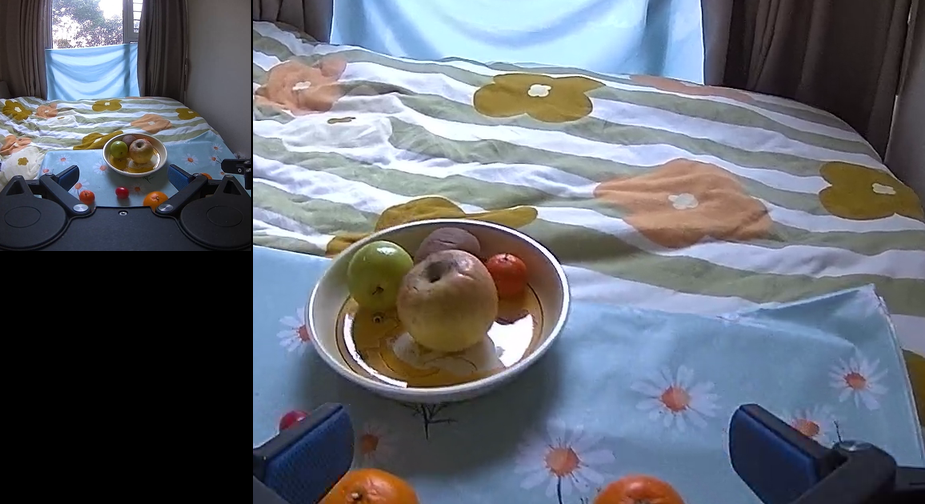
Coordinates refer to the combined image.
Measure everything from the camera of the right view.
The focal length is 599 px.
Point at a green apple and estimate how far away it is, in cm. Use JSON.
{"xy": [379, 271], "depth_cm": 44.0}
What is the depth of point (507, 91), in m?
1.258
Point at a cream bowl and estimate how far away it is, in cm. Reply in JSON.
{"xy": [554, 298], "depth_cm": 45.9}
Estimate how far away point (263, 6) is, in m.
1.546
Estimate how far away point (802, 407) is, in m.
0.398
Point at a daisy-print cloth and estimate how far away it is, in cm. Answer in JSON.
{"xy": [691, 353], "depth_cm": 44.4}
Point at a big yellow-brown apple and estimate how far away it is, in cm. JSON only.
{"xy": [448, 302], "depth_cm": 39.5}
